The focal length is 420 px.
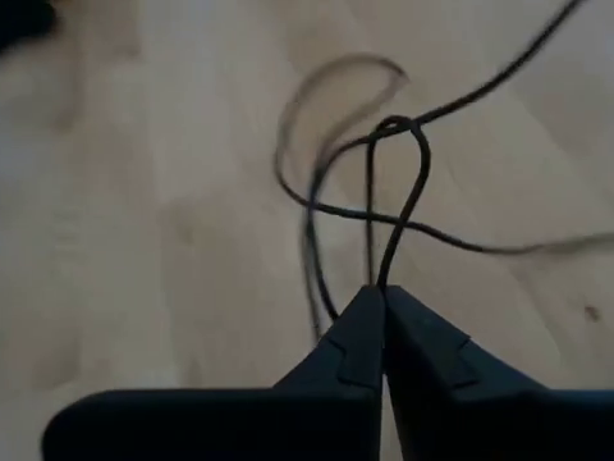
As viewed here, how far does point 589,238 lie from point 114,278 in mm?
197

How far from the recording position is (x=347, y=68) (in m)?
0.22

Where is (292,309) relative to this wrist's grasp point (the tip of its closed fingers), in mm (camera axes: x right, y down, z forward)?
(-25, 12, 55)

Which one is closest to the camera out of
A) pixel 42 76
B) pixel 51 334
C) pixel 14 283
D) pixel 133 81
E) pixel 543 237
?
pixel 543 237

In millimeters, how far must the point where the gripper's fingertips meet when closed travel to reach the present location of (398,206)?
71

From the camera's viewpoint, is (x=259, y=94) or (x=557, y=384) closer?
(x=557, y=384)

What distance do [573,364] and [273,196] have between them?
13.3cm

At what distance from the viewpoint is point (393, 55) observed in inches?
8.36

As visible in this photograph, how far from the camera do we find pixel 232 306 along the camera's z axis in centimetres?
17.1

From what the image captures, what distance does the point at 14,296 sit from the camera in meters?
0.21

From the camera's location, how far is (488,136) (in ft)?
0.57

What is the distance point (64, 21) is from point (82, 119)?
0.405 ft

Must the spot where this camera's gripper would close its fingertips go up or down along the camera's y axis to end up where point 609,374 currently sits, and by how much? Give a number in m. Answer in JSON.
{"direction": "down", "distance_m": 0.026}

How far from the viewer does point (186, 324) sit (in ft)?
0.57

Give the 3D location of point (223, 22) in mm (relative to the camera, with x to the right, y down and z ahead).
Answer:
(-53, -133, 271)

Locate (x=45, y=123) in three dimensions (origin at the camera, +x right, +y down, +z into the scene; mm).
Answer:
(-162, -67, 272)

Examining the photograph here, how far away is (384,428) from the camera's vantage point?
0.13m

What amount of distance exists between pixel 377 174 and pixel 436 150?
28mm

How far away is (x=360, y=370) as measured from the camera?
62mm

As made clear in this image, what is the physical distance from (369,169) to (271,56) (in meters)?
0.10

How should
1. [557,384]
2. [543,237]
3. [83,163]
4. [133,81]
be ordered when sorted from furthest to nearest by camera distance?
[133,81] → [83,163] → [543,237] → [557,384]

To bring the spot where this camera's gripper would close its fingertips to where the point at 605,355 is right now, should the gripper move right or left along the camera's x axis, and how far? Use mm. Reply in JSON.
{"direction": "right", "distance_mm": 74}

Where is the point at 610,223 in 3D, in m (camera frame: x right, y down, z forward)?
(0.110, -0.003, 0.140)

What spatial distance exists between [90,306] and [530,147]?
0.20 metres

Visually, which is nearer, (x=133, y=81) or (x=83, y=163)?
(x=83, y=163)

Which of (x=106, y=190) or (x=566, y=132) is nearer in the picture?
(x=566, y=132)

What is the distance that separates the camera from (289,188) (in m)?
0.19
